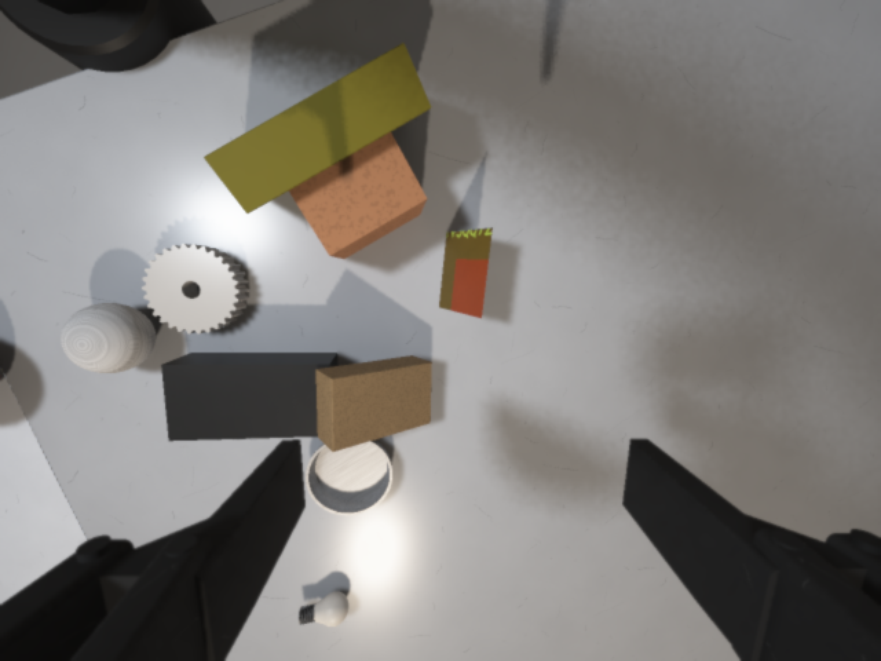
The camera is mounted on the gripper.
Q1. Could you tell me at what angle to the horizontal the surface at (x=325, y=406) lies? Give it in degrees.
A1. 57

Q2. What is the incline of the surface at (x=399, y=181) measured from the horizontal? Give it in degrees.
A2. 0

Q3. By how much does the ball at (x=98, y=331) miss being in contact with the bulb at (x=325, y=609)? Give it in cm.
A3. 21

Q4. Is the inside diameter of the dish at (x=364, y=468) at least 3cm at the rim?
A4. yes

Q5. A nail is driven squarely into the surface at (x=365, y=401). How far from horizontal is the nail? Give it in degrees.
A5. 58

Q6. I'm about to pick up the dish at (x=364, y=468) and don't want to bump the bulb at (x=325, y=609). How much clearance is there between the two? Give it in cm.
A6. 7

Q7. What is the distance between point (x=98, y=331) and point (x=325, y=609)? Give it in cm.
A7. 24

